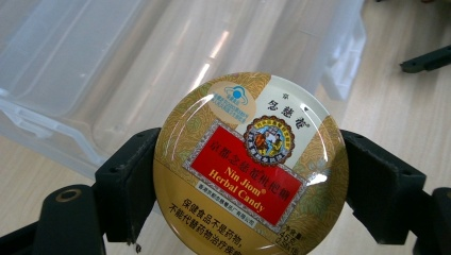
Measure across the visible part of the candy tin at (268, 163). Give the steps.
Real span ~ 6.8 cm
Edges: (154, 163), (347, 163)
Span in pixels = 347 - 154 = 193 px
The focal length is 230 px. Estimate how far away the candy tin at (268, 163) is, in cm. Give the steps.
Distance = focal length * real span / span in pixels = 230 * 6.8 / 193 = 8.1 cm
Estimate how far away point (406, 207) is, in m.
0.067
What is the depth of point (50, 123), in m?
0.245
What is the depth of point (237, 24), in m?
0.272
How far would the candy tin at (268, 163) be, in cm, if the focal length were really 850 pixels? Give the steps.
Distance = focal length * real span / span in pixels = 850 * 6.8 / 193 = 29.9 cm
